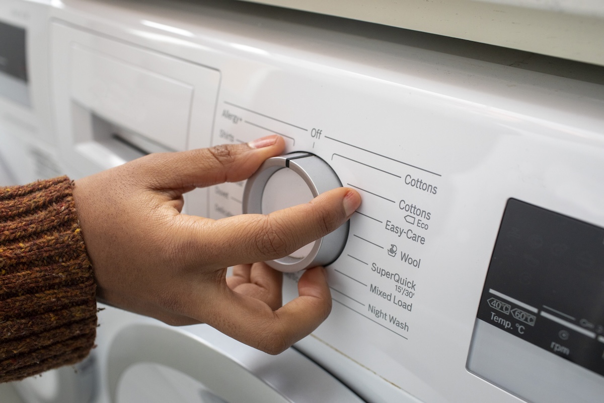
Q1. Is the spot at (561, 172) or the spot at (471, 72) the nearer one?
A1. Between the spot at (561, 172) and the spot at (471, 72), the one that comes first in depth is the spot at (561, 172).

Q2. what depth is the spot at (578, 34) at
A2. The depth of the spot at (578, 34) is 22.0 centimetres.

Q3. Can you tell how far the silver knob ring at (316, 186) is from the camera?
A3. The distance from the camera to the silver knob ring at (316, 186) comes out to 26.9 centimetres.

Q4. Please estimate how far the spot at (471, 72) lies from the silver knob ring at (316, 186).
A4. The estimated distance from the silver knob ring at (316, 186) to the spot at (471, 72) is 7.8 centimetres.

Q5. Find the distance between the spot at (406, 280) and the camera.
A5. The camera depth at the spot at (406, 280) is 25.8 centimetres.

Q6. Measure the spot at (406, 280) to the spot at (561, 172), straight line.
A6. A straight line from the spot at (406, 280) to the spot at (561, 172) would be 7.3 centimetres long.

